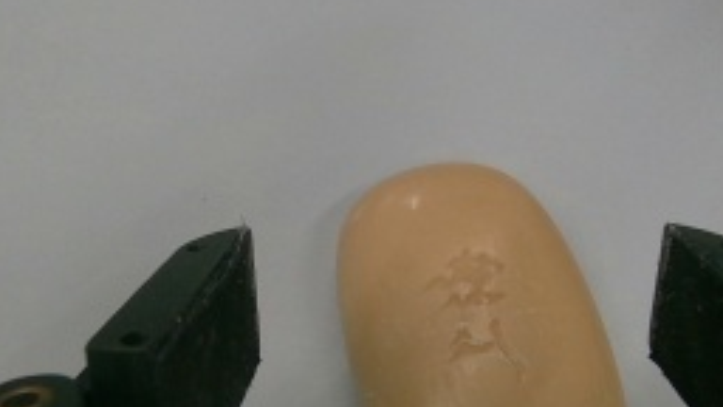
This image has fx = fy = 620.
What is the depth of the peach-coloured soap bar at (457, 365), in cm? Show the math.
True size ≈ 5.6 cm
Endpoints: (362, 394), (600, 322)
Size in the image = √((600 - 362)² + (394 - 322)²) = 249 px
Depth = focal length × true size / size in the image = 620 × 5.6 / 249 = 13.9 cm
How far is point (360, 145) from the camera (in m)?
0.18
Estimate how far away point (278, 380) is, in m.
0.15
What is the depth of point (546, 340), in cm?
13.1
